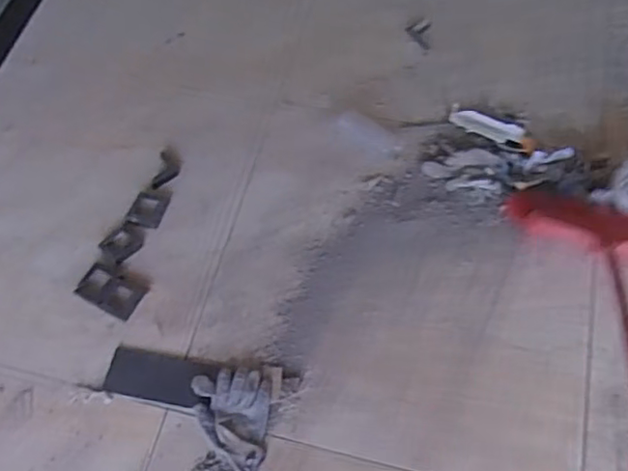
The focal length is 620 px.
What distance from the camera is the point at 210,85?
1.451 metres

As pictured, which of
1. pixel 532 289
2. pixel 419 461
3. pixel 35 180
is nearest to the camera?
pixel 419 461

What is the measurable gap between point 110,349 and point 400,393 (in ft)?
1.887

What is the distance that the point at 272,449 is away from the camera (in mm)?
1147

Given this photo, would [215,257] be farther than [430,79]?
No

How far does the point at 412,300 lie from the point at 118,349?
1.948 ft

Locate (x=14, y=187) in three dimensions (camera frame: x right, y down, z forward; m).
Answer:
(-0.656, -0.105, 1.357)

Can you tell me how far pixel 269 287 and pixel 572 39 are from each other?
92.0 centimetres

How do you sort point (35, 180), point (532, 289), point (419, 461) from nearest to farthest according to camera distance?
1. point (419, 461)
2. point (532, 289)
3. point (35, 180)

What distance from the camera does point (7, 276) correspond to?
1.265m

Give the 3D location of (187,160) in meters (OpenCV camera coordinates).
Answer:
(-0.282, -0.167, 1.383)

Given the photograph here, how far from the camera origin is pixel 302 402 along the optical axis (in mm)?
1177

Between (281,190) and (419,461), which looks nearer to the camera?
(419,461)

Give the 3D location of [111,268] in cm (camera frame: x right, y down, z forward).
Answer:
(-42.6, 7.0, 130.2)

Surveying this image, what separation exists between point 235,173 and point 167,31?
0.420m

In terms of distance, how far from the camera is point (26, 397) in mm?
1197

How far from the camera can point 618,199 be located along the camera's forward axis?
118.6cm

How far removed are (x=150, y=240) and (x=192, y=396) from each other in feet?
1.142

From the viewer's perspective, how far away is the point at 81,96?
144.3cm

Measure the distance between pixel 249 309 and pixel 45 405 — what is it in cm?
43.0

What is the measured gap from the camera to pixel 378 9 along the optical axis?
1.486 m

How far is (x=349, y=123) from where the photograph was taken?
4.624 ft
